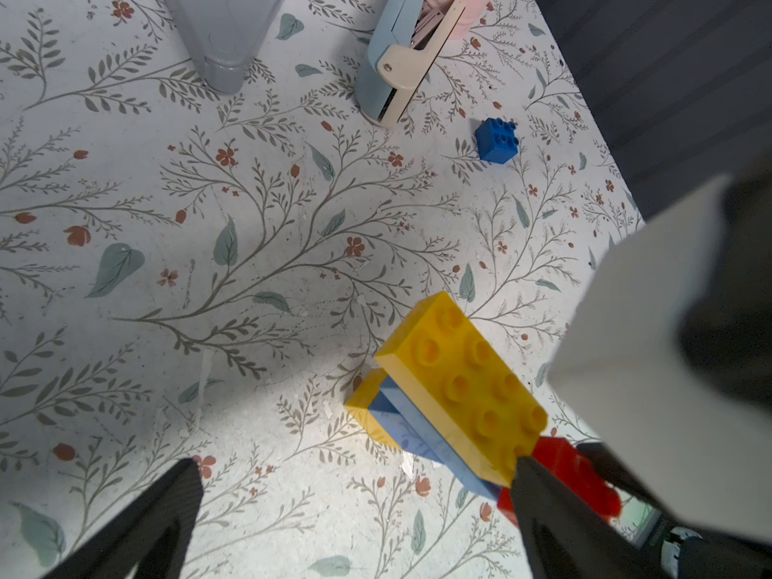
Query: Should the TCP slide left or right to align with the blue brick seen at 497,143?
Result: Right
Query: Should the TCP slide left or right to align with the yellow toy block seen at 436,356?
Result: Right
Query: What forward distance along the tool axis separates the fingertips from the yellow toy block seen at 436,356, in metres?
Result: 0.032 m
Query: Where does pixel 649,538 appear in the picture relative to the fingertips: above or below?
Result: Below
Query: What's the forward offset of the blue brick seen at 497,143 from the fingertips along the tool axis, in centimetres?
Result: 27.5 cm
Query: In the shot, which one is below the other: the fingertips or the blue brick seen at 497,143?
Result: The fingertips
